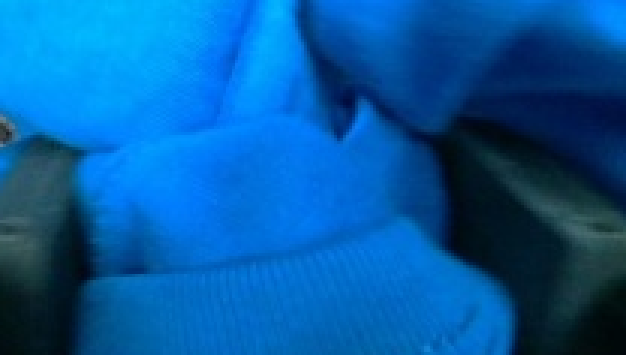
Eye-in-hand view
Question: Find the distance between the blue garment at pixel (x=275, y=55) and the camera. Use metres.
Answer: 0.089 m.

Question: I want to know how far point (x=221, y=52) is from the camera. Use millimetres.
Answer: 89 mm.

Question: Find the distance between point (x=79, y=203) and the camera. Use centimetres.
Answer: 8.0 cm.

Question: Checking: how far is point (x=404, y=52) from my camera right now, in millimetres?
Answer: 91 mm.

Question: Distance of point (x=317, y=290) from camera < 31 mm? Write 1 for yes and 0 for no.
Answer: 0

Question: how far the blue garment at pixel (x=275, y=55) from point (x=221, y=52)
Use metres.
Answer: 0.007 m.

